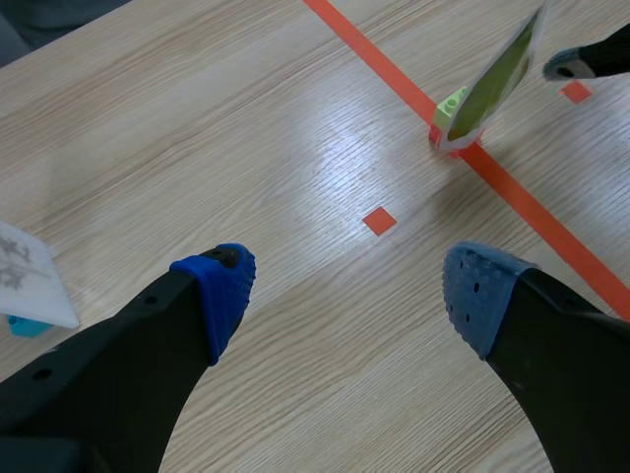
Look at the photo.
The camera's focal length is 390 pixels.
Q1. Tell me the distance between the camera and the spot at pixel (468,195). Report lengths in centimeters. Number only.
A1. 30.7

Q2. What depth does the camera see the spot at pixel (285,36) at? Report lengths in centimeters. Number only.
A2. 38.2

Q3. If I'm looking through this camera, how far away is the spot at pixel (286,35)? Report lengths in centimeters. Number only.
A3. 38.3

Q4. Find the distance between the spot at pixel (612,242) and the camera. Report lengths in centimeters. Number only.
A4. 28.2

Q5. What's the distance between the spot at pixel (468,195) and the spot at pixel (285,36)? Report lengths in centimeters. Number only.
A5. 23.8

